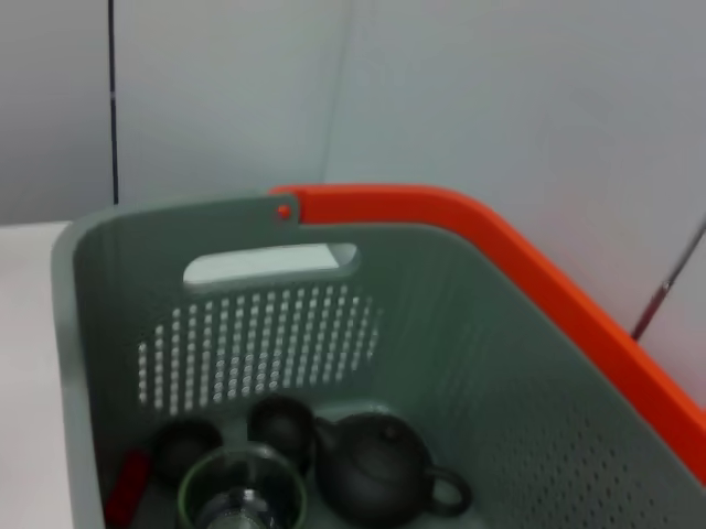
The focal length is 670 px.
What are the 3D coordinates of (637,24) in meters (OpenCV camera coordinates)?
(0.162, -0.142, 0.393)

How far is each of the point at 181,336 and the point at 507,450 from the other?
0.730 feet

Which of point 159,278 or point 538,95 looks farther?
point 538,95

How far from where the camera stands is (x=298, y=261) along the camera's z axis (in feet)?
2.212

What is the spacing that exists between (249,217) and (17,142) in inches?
15.20

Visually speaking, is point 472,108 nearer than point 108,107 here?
Yes

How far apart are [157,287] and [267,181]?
1.362 ft

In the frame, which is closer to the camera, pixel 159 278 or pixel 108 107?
pixel 159 278

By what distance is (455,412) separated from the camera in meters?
0.488

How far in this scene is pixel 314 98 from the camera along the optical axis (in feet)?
2.418

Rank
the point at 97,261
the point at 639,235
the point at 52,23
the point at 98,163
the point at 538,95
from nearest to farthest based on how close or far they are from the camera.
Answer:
1. the point at 97,261
2. the point at 639,235
3. the point at 538,95
4. the point at 52,23
5. the point at 98,163

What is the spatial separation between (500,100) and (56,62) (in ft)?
1.332

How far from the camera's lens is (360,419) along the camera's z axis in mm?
478

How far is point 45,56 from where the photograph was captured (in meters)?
0.614

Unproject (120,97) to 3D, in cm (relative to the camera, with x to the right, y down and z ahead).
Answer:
(-23.5, -16.9, 66.4)

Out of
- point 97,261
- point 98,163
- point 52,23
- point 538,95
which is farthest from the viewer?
point 98,163

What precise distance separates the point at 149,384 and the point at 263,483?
0.096 metres

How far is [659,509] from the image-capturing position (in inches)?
13.52

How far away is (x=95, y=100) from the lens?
656 mm

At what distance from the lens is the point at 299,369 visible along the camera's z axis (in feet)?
1.580

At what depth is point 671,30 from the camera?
37.5cm

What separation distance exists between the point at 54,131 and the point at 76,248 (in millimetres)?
396

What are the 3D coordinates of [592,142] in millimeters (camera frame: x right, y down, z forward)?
(149, -81, 431)
